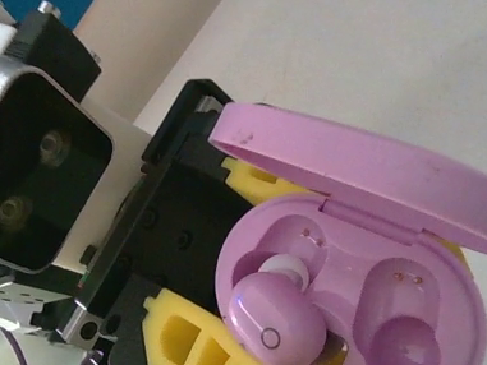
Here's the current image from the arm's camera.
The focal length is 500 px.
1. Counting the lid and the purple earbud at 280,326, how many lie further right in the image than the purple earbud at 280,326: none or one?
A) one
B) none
A)
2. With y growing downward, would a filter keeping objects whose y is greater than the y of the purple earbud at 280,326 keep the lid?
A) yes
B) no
B)
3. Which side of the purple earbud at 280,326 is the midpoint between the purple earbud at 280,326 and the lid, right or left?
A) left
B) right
B)
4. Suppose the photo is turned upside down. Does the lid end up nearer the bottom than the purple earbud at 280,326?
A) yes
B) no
A)
